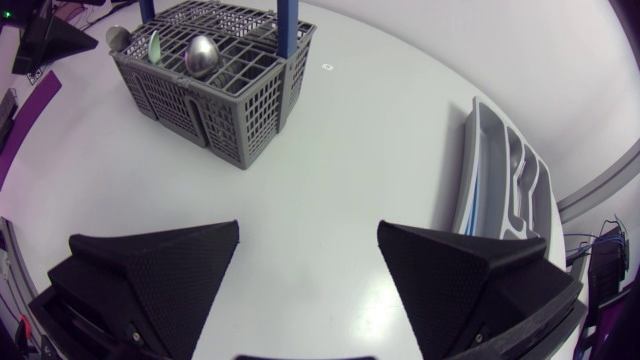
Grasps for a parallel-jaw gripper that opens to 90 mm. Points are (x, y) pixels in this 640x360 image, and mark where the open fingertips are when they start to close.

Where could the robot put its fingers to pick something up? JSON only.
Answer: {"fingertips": [[178, 68], [227, 52]]}

